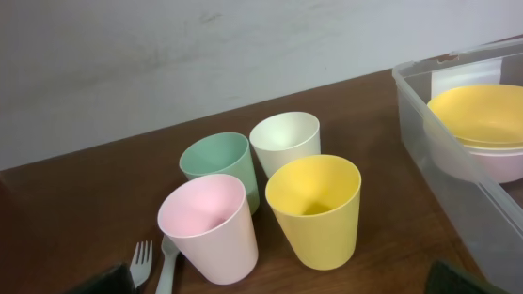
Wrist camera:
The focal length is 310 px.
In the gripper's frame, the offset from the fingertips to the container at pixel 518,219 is 5.3 inches right, 1.1 inches down and 2.8 inches forward.
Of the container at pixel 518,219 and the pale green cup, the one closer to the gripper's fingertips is the container.
